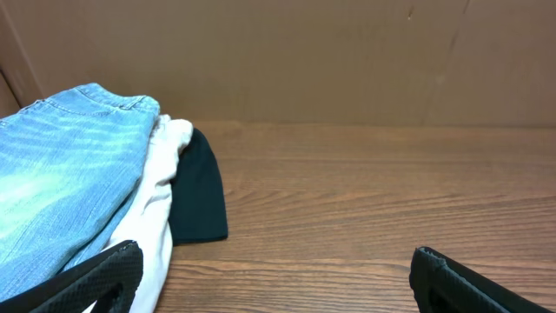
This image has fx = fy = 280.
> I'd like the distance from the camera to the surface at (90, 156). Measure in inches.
13.4 inches.
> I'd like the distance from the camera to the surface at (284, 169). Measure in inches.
17.8 inches.
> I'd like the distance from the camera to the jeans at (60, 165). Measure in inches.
13.1 inches.
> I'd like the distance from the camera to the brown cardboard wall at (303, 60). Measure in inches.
21.4 inches.
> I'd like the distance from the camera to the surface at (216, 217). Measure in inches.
13.5 inches.
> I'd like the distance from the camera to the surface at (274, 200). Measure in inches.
15.2 inches.
